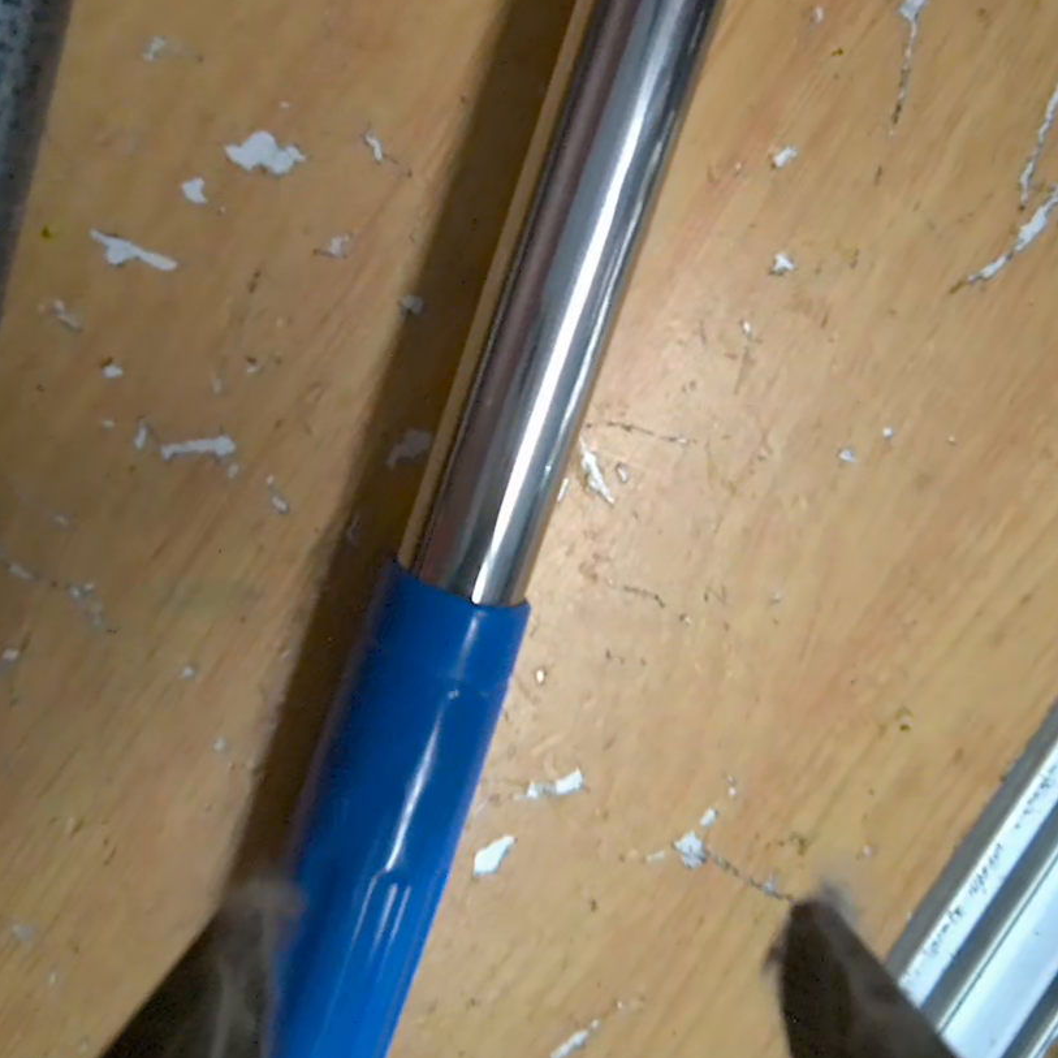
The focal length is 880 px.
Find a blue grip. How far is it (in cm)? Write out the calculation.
Location: (428, 677)
Opposite edges: (300, 887), (430, 928)
Size in pixels = √((430 - 300)² + (928 - 887)²) = 136 px
True size ≈ 2.2 cm
Depth = focal length × true size / size in pixels = 880 × 2.2 / 136 = 14.2 cm
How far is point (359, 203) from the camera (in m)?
0.141
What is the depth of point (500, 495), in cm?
13.6
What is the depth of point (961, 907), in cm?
19.8
